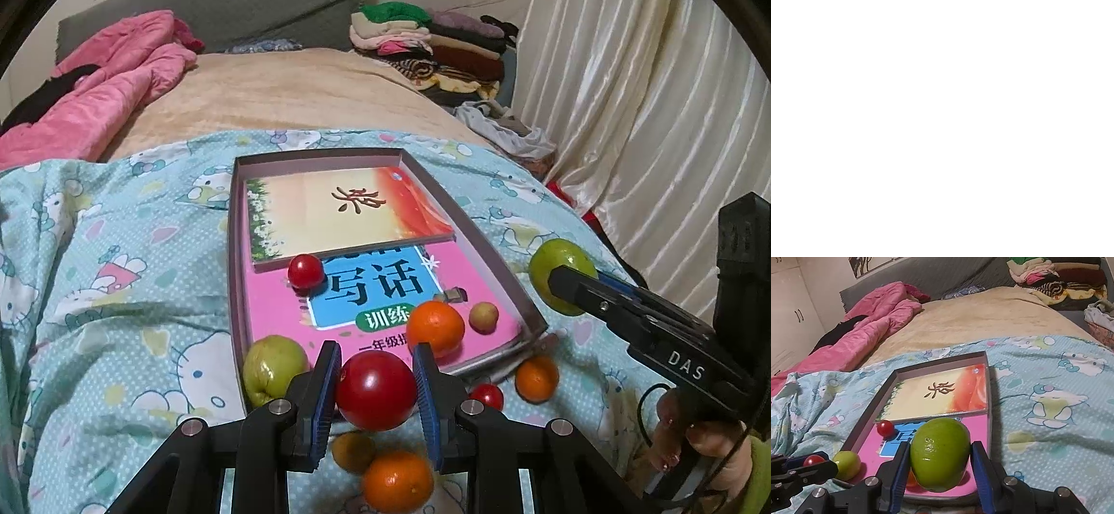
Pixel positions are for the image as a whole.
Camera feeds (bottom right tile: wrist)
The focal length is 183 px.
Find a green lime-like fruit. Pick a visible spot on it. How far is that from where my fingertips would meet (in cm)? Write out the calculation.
Where the fingertips would meet: pixel (943, 449), depth ≈ 12.9 cm
Green lime-like fruit: pixel (940, 454), depth ≈ 10.1 cm
Forward = object depth - fingertip depth = 10.1 - 12.9 = -2.8 cm
Right of the fingertips ≈ -0.2 cm
Down from the fingertips ≈ -0.5 cm
Straight-line distance = √(forward² + right² + down²) = √((-2.8)² + (-0.2)² + (-0.5)²) = 2.9 cm
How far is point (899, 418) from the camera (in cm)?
31.0
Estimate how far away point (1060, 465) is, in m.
0.167
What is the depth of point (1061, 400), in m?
0.209
